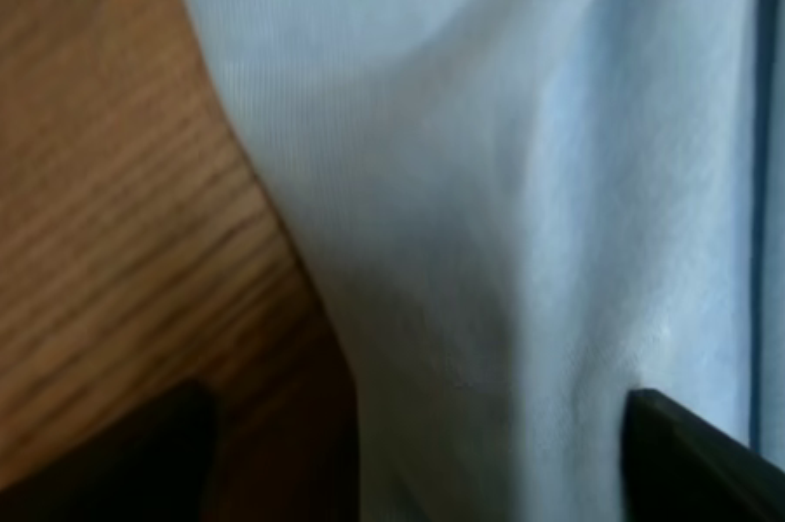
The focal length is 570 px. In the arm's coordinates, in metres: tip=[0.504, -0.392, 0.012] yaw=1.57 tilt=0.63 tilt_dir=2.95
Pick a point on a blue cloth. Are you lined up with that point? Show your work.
Blue cloth: pixel (481, 53)
Spot straight below the gripper: (410, 400)
Error right in the picture ≈ 0.013 m
Error up in the picture ≈ 0.067 m
Picture right, in the arm's axes = (cos(yaw), sin(yaw)) = (cos(1.57), sin(1.57)) = (0.001, 1.000)
Picture up, in the arm's axes = (-sin(yaw), cos(yaw)) = (-1.000, 0.001)
Move = error right × picture right + error up × picture up = 0.013 × (0.001, 1.000) + 0.067 × (-1.000, 0.001) = (-0.067, 0.013) m
New position = tip + move = (0.504, -0.392) + (-0.067, 0.013) = (0.437, -0.379) m
Length of the move = √((-0.067)² + 0.013²) = 0.068 m
Lined up (within 0.02 m)? 0.068 ≥ 0.02, so no
